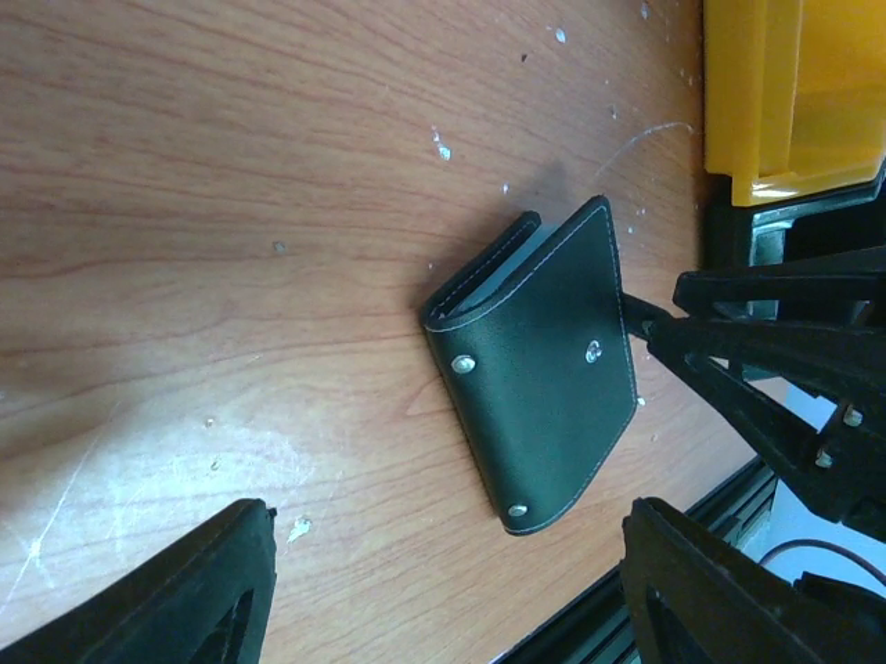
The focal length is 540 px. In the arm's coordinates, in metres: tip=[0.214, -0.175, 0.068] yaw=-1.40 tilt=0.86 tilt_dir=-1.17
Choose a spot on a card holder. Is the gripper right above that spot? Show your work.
Card holder: at (528, 335)
Where the gripper would land: (269, 435)
Gap right in the picture ~ 0.078 m
Gap up in the picture ~ 0.013 m
Picture right, in the arm's axes = (cos(yaw), sin(yaw)) = (cos(-1.40), sin(-1.40)) = (0.170, -0.985)
Picture up, in the arm's axes = (-sin(yaw), cos(yaw)) = (0.985, 0.170)
Move = gap right * picture right + gap up * picture up = 0.078 * (0.170, -0.985) + 0.013 * (0.985, 0.170) = (0.026, -0.075) m
Goal = tip + move = (0.214, -0.175) + (0.026, -0.075) = (0.240, -0.250) m
Length of the move = sqrt(0.026**2 + (-0.075)**2) = 0.079 m
Lined up (within 0.02 m)? 0.079 >= 0.02, so no
